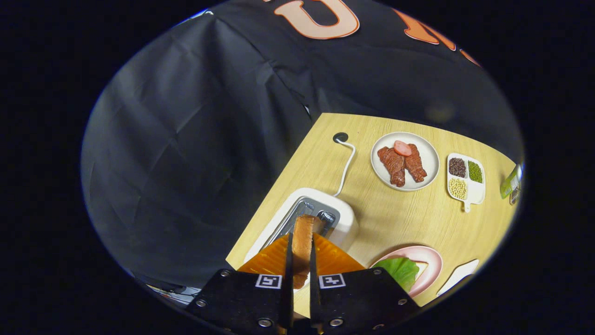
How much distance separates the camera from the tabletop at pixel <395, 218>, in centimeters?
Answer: around 30.5 centimeters
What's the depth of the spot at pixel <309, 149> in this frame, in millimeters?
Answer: around 556 millimeters
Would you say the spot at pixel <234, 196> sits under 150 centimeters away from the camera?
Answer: yes
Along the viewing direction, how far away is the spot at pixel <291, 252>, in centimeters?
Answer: around 10.1 centimeters
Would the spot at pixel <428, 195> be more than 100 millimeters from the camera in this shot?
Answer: yes
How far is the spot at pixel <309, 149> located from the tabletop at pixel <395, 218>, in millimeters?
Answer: around 393 millimeters
